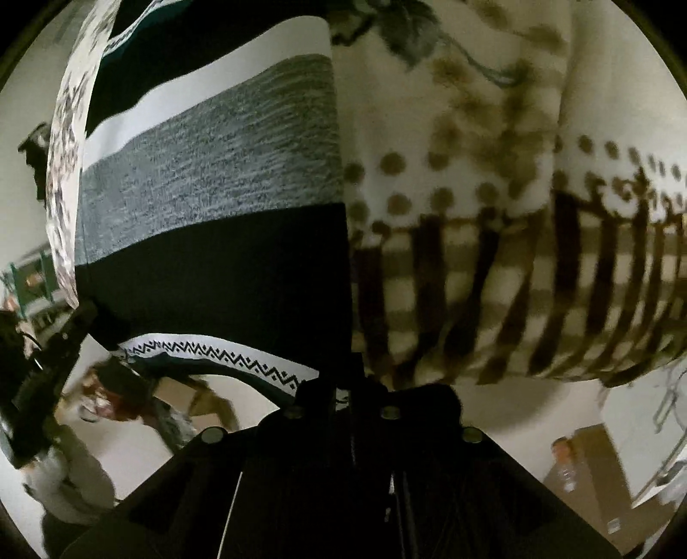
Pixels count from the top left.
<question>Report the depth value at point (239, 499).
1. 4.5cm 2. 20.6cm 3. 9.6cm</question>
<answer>1</answer>
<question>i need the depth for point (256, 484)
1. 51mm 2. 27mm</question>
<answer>1</answer>
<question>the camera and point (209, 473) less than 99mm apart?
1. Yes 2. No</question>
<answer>1</answer>
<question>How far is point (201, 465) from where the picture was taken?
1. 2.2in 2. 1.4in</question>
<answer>1</answer>
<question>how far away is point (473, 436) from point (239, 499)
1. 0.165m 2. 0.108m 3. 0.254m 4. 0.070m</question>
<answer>4</answer>
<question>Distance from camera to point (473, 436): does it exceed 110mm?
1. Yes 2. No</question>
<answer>2</answer>
